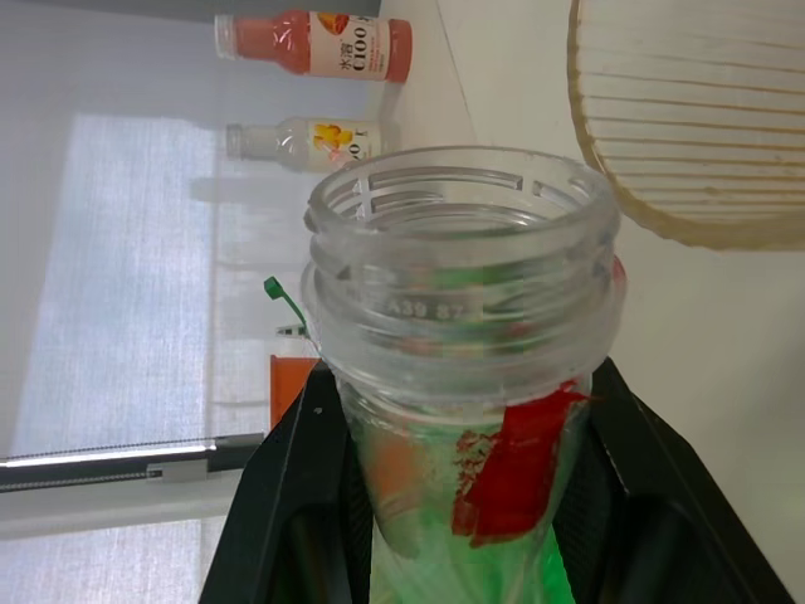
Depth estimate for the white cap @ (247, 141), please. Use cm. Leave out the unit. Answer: 54.3
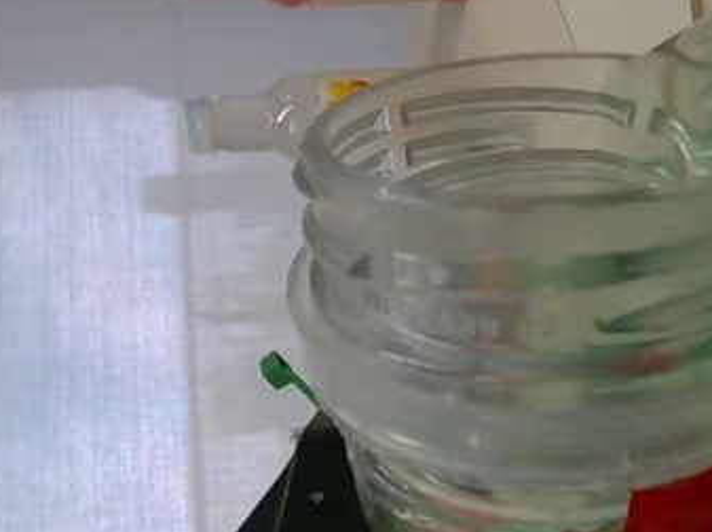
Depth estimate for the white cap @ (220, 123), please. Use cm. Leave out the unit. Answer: 55.8
